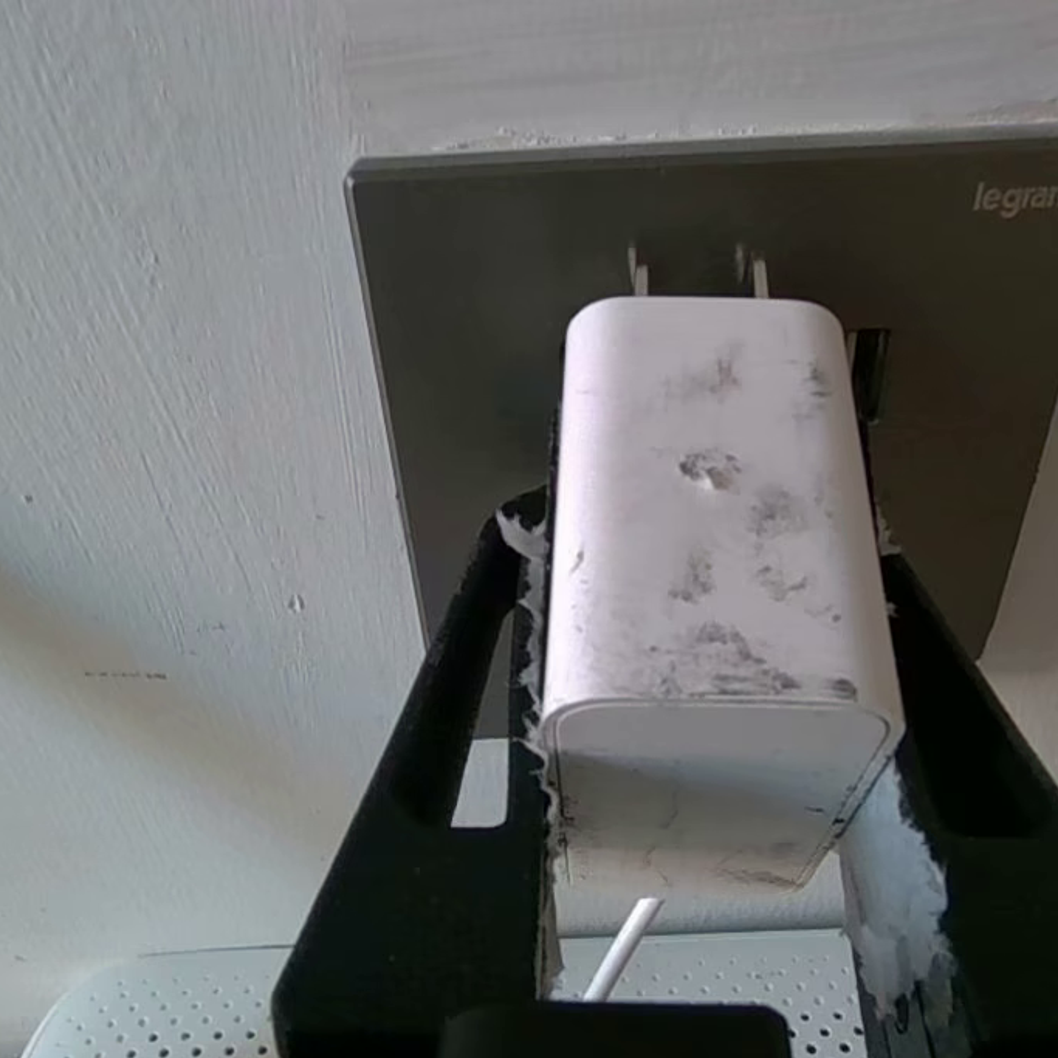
Question: Longest visible extent of the small white cube-shaped adapter?
Answer: approx. 2.4 inches

Question: What's the actual width across the small white cube-shaped adapter?
Answer: approx. 1.2 inches

Question: Given the small white cube-shaped adapter and the dark-grey square wall socket plate, return the one closer to the camera.
Answer: the small white cube-shaped adapter

